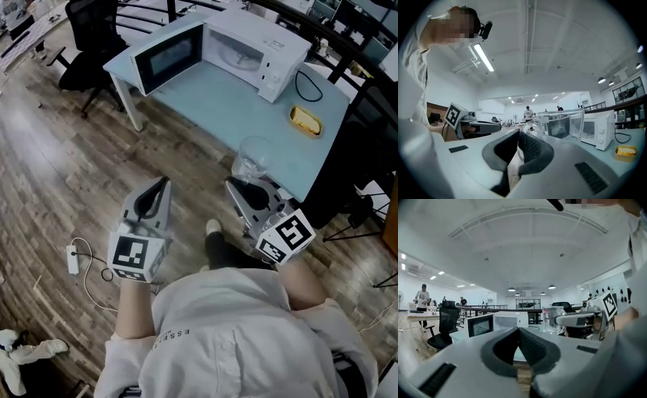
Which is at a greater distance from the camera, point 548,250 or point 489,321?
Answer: point 548,250
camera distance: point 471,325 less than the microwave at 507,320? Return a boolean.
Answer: true
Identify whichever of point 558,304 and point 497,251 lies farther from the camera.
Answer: point 497,251
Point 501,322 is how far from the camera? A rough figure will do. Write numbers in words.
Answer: seventy-eight centimetres
